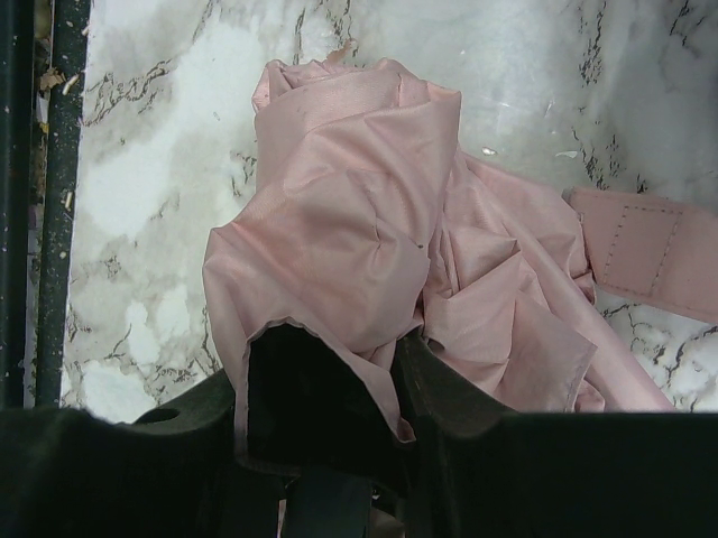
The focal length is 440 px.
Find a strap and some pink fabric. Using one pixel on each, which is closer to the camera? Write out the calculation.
Strap: at (652, 246), depth ~ 13.2 cm
Pink fabric: at (375, 232), depth ~ 9.5 cm
Compare the depths: 9.5 < 13.2
Closer to the camera: pink fabric
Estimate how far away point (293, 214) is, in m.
0.096
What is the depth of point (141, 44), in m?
0.155
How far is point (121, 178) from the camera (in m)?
0.167
